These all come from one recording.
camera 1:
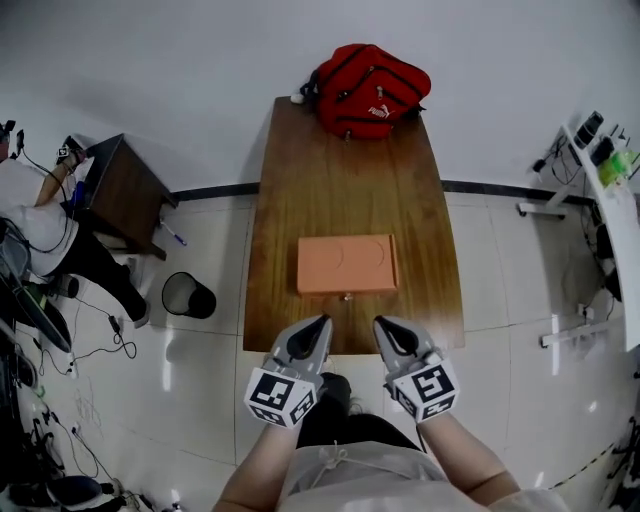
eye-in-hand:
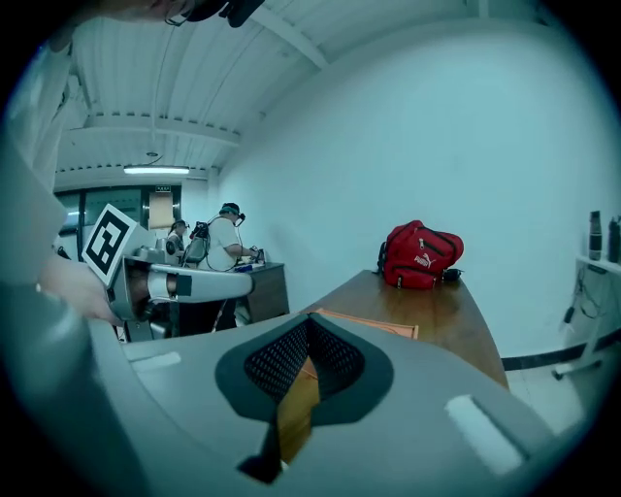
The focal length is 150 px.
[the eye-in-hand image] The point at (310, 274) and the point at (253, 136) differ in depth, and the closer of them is the point at (310, 274).
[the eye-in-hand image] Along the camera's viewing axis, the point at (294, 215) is 1.4 meters out.
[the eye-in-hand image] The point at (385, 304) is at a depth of 0.5 meters.
